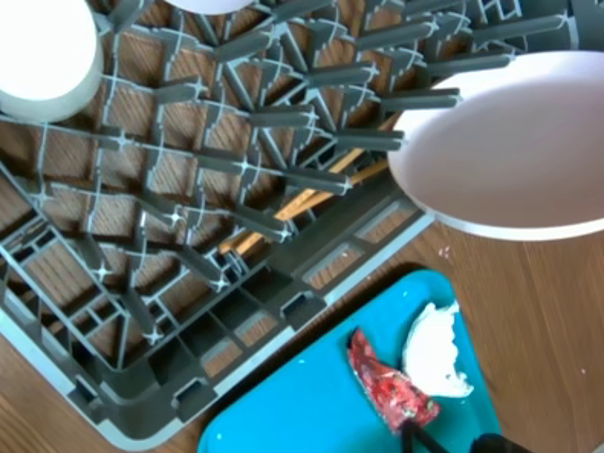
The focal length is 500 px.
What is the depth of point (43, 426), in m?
0.393
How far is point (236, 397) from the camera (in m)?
0.453
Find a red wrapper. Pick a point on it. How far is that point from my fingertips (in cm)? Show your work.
Where the fingertips would meet: at (225, 452), depth: about 9.5 cm
Red wrapper: at (398, 398), depth: about 49.8 cm
Ahead = object depth - fingertip depth = 49.8 - 9.5 = 40.3 cm
Right of the fingertips: about 16.9 cm
Down from the fingertips: about 8.9 cm
Distance = sqrt(ahead^2 + right^2 + down^2) = sqrt(40.3^2 + 16.9^2 + 8.9^2) = 44.6 cm
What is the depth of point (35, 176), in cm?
33.7
